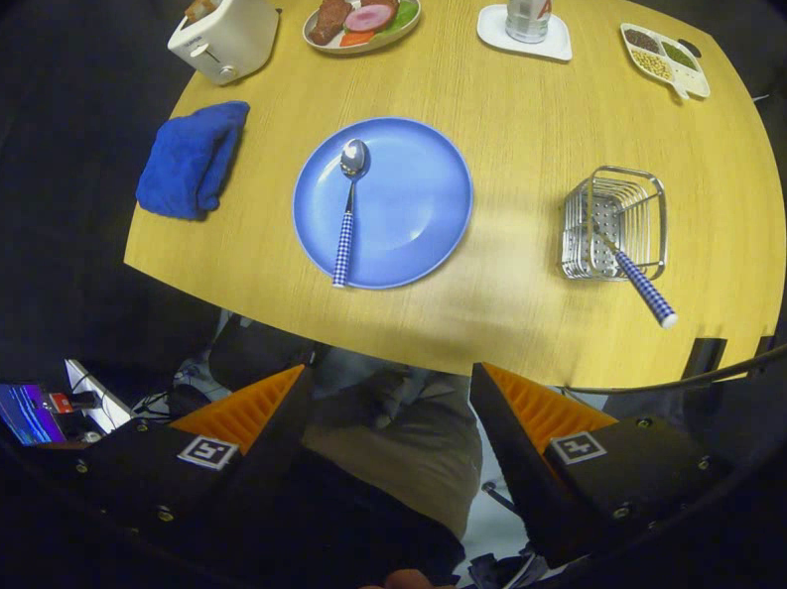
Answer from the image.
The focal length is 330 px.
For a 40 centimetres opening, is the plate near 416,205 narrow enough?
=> yes
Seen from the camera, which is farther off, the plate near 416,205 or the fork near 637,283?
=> the plate
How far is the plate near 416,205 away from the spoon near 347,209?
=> 7.5 centimetres
